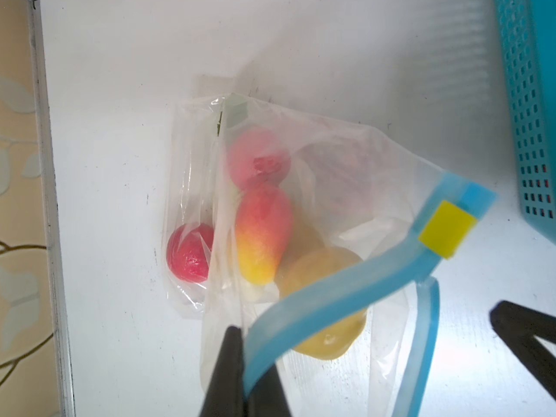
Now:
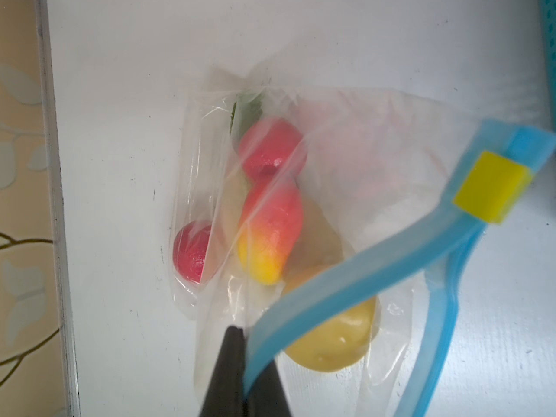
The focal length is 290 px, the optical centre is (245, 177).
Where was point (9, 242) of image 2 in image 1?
[4, 248]
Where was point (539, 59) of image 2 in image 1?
[497, 71]
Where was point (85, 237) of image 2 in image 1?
[79, 242]
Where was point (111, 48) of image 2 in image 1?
[104, 59]
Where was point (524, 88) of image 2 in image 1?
[485, 97]
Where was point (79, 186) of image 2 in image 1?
[74, 192]
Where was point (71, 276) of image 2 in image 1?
[66, 280]
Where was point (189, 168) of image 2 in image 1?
[181, 173]
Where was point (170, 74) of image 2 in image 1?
[162, 84]
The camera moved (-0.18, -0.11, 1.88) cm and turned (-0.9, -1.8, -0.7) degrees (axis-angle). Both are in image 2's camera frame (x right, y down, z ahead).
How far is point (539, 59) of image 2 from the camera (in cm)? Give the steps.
In image 1: (497, 71)
Lens distortion: small, but non-square pixels can throw off triangulation
Depth ≈ 24.7 cm
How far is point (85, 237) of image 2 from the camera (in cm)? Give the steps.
In image 1: (79, 242)
Lens distortion: small
With the camera's turn undone = (79, 242) rotated by (0.9, 1.8, 0.7) degrees = (91, 234)
Disparity in x = 91 - 85 = 6 px, too small to triangulate
Depth ≈ 38.6 cm
